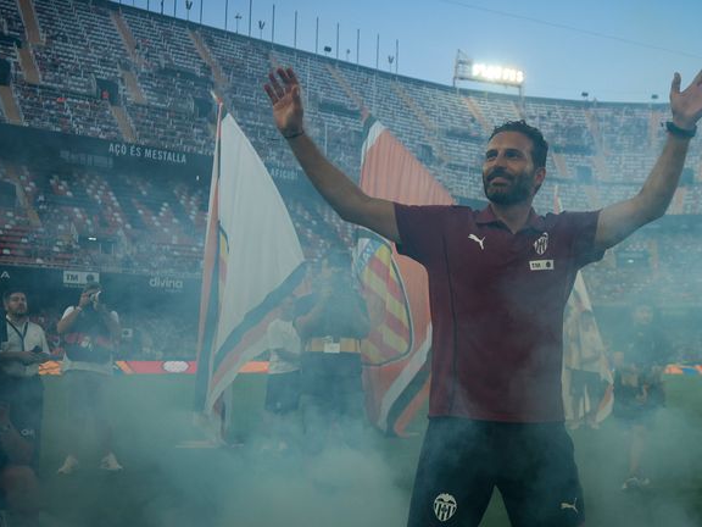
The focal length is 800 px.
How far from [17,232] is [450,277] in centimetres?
2634

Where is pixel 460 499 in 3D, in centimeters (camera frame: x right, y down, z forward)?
(37, 79, 268)

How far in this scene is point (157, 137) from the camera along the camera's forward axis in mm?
32262

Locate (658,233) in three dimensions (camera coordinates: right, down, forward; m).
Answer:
(16.22, -1.58, 41.74)

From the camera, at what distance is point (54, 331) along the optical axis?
2445 centimetres

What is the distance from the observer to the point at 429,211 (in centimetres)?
297

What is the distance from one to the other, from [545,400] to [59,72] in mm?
32343

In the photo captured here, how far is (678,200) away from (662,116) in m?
6.61

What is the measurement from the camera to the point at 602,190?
4485 cm

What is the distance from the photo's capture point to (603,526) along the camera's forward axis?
6009 mm

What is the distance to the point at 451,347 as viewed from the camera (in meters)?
2.81

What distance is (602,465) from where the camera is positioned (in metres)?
8.91

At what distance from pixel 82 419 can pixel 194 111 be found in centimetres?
2771

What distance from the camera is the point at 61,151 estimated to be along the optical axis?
29.5 m

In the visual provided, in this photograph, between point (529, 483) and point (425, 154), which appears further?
point (425, 154)

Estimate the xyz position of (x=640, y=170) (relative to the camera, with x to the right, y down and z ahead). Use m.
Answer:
(16.42, -5.29, 44.92)

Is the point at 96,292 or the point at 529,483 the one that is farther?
the point at 96,292

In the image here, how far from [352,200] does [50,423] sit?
9222 millimetres

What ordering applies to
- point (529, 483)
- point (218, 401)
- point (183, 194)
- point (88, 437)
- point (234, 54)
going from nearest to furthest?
1. point (529, 483)
2. point (218, 401)
3. point (88, 437)
4. point (183, 194)
5. point (234, 54)

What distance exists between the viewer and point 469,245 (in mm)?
2860

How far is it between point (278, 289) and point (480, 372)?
4.70 m

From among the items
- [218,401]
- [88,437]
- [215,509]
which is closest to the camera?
[215,509]

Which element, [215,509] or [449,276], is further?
[215,509]
